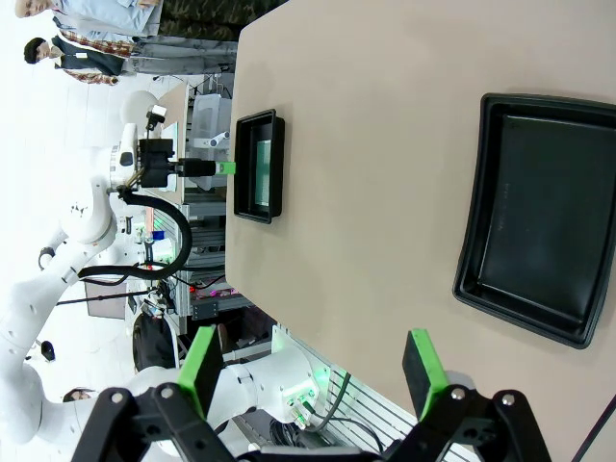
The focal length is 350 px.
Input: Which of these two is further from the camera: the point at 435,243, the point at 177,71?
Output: point at 177,71
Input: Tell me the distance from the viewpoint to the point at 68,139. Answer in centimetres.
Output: 222
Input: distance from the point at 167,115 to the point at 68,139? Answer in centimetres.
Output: 131
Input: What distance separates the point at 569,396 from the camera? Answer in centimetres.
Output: 23
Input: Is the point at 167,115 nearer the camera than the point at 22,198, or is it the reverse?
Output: point at 167,115
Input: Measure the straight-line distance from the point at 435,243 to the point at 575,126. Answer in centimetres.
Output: 19
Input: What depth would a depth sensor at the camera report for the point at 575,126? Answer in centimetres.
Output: 21
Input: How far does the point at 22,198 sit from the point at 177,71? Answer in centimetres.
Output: 161
